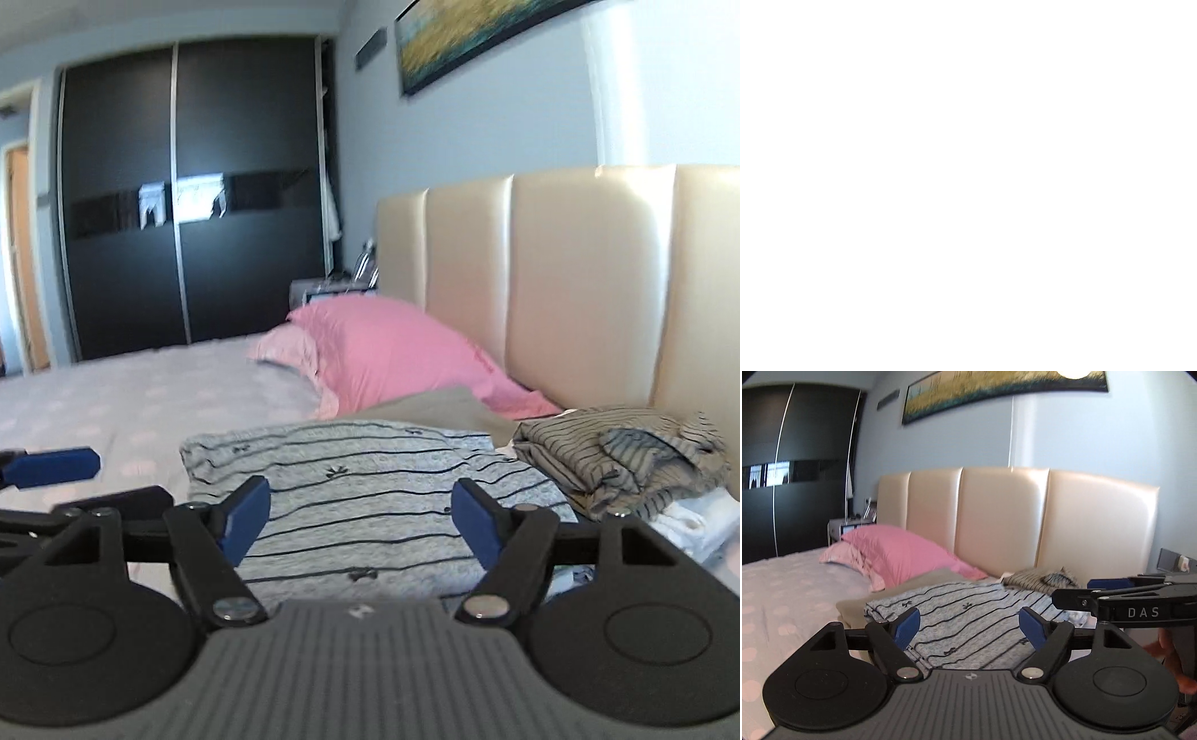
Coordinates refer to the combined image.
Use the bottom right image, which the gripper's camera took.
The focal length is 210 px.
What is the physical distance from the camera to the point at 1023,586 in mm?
529

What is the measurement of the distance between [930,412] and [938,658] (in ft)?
4.945

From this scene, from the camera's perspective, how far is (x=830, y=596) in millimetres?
659

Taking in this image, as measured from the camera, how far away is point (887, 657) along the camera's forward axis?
6.8 cm

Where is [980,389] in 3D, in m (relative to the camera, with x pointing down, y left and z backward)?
(-0.991, -0.052, -0.912)

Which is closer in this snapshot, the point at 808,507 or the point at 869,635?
the point at 869,635

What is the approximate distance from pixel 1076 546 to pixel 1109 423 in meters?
0.587

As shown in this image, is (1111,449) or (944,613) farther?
(1111,449)

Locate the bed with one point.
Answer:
(784,597)

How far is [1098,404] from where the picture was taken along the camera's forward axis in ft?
2.026

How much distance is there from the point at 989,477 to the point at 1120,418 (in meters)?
0.695

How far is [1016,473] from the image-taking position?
856 millimetres

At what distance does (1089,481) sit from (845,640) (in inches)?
33.71

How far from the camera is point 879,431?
1.617 meters

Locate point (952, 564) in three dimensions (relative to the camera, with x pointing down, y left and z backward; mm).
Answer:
(8, 85, -901)

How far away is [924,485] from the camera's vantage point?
1.219 metres

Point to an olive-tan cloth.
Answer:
[935, 578]

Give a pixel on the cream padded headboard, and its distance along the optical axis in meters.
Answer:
(1003, 518), 0.938 meters

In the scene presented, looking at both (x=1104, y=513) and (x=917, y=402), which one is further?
(x=917, y=402)

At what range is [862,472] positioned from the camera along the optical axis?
1.901m
